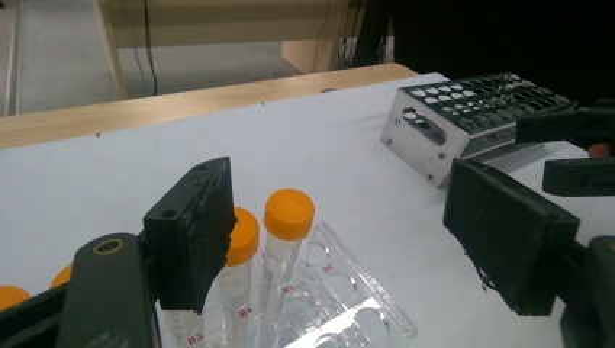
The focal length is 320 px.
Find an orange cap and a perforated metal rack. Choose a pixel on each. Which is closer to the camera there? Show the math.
Orange cap: at (289, 208), depth ≈ 13.2 cm
Perforated metal rack: at (451, 121), depth ≈ 32.2 cm
Comparison: 13.2 < 32.2
Closer to the camera: orange cap
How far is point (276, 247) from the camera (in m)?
0.139
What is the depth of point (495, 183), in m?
0.080
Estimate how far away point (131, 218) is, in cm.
26.0
